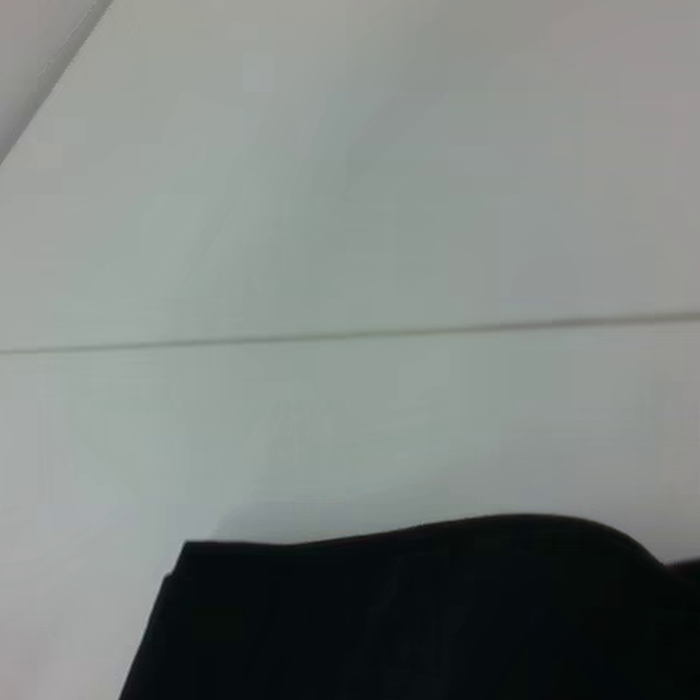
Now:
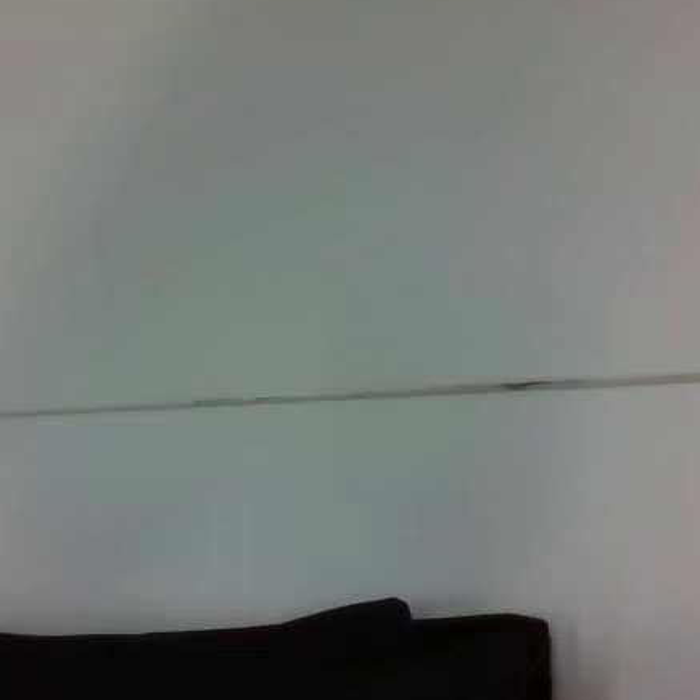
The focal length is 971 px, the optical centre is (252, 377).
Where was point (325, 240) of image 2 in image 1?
[629, 147]
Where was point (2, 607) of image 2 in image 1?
[296, 537]
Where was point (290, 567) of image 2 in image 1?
[623, 509]
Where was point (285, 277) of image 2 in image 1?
[582, 191]
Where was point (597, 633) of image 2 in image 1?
out of view
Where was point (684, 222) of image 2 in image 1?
out of view
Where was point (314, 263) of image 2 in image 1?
[617, 173]
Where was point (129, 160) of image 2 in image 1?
[382, 71]
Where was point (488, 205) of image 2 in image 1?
out of view
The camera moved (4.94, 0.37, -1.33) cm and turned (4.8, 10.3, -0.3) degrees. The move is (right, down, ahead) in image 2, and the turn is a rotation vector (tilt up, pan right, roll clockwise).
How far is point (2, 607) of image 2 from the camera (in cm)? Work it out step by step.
Same point in image 1: (296, 537)
Lens distortion: small
With the camera's turn undone = (296, 537) rotated by (-4.8, -10.3, 0.3) degrees = (119, 624)
Parallax in x = 119 - 2 = 117 px
Pixels from centre = 119 - 252 = -133 px
Depth = (focal length * move right - pixels from centre * move ahead) / parallax = (971 * 4.94 - (-133) * (-1.33)) / 117 = (4796.74 - 176.89) / 117 = 4619.85 / 117 = 39.5 cm
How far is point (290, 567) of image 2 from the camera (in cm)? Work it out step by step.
Same point in image 1: (623, 509)
Lens distortion: small
With the camera's turn undone = (623, 509) rotated by (-4.8, -10.3, 0.3) degrees = (437, 586)
Parallax in x = 437 - 290 = 147 px
Pixels from centre = 437 - 252 = 185 px
Depth = (focal length * move right - pixels from centre * move ahead) / parallax = (971 * 4.94 - 185 * (-1.33)) / 147 = (4796.74 - (-246.05)) / 147 = 5042.79 / 147 = 34.3 cm
